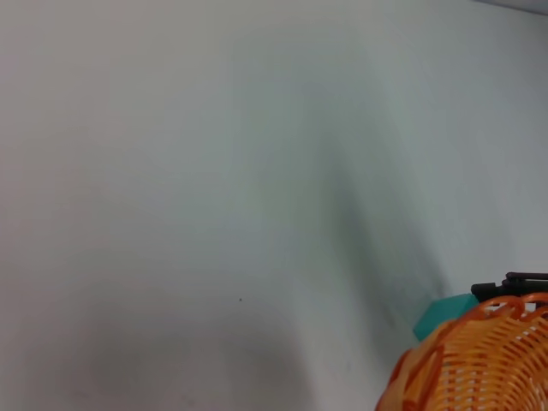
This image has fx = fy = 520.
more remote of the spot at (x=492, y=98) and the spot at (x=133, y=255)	The spot at (x=492, y=98)
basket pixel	(x=480, y=364)
